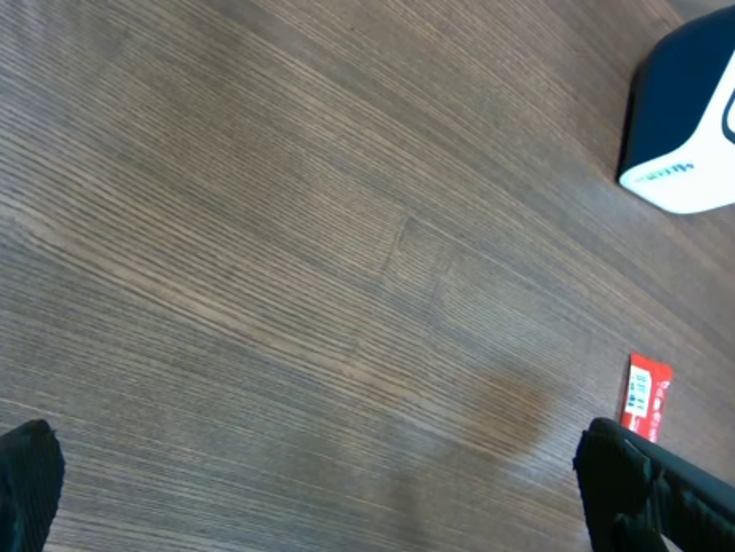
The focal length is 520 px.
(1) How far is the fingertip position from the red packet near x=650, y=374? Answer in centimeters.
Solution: 37.8 centimeters.
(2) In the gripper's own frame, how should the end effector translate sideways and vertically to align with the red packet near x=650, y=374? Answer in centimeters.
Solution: Right 24.3 centimeters, down 16.8 centimeters.
